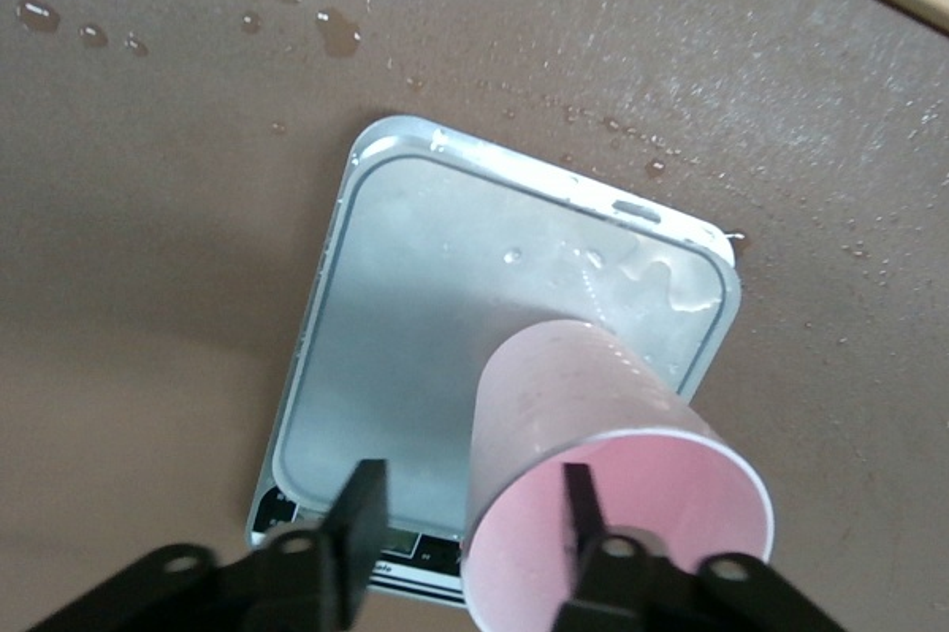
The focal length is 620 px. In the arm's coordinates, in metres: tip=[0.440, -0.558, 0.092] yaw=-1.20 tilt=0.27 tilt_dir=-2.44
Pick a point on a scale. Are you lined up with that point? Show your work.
Scale: at (428, 311)
Spot straight below the gripper: (473, 517)
Gap right in the image ~ -0.012 m
Gap up in the image ~ 0.036 m
Image right, in the arm's axes = (cos(yaw), sin(yaw)) = (cos(-1.20), sin(-1.20)) = (0.362, -0.932)
Image up, in the arm's axes = (-sin(yaw), cos(yaw)) = (0.932, 0.362)
Move = gap right * image right + gap up * image up = -0.012 * (0.362, -0.932) + 0.036 * (0.932, 0.362) = (0.029, 0.024) m
Goal = tip + move = (0.440, -0.558) + (0.029, 0.024) = (0.469, -0.534) m
Distance to move = sqrt(0.029**2 + 0.024**2) = 0.038 m
Lined up (within 0.02 m)? 0.038 >= 0.02, so no
